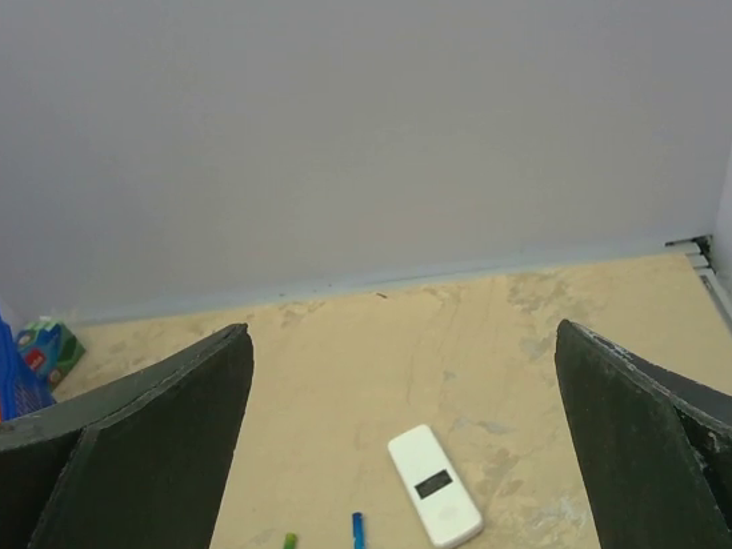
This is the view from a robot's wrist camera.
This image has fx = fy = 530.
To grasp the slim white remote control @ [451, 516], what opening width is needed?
5.3 centimetres
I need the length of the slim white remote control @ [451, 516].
12.9 centimetres
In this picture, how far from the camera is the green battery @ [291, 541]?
53.3 centimetres
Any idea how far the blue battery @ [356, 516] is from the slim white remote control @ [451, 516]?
10.1 centimetres
